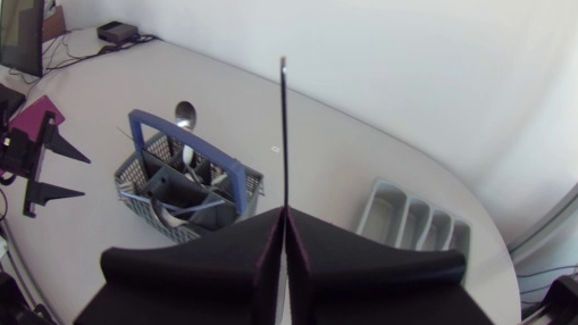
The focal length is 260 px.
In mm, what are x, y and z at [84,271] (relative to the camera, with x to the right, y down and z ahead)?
(-378, 211, 337)

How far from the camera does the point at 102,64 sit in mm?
771

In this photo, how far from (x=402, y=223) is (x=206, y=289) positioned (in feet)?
1.69

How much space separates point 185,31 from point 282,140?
655mm

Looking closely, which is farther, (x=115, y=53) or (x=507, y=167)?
(x=115, y=53)

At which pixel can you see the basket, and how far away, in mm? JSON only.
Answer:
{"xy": [190, 181], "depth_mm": 385}

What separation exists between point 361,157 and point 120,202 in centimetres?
59.4

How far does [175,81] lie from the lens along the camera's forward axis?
2.487 feet

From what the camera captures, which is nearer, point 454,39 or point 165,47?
point 454,39

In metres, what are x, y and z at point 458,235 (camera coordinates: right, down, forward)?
(0.416, 0.188, 0.521)

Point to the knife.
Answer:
(283, 134)

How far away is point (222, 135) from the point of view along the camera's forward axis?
63.3 centimetres

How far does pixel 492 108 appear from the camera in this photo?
549 millimetres

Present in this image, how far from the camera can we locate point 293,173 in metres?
0.60

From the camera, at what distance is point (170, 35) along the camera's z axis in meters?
0.93

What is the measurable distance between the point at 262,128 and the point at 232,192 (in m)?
0.31

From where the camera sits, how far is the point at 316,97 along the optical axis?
0.82 meters

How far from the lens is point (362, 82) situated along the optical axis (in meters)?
0.71

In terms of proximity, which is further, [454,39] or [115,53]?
[115,53]
